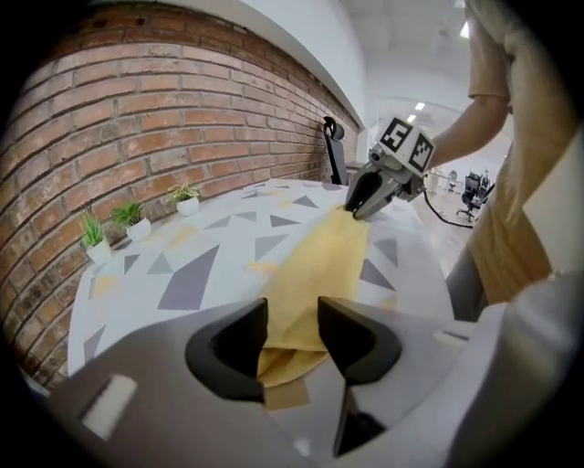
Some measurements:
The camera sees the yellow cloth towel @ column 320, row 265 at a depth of 14.0 centimetres.
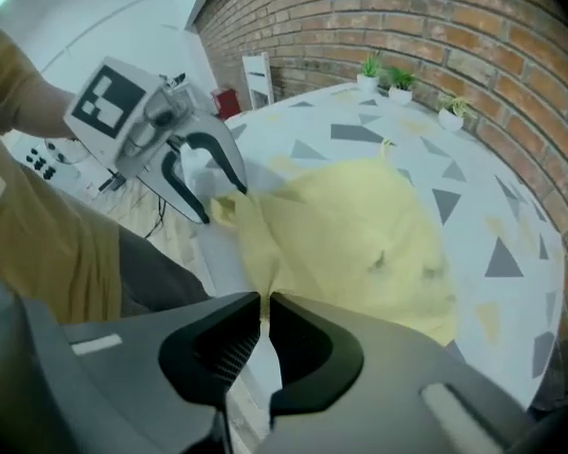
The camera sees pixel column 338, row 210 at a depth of 17.5 centimetres.
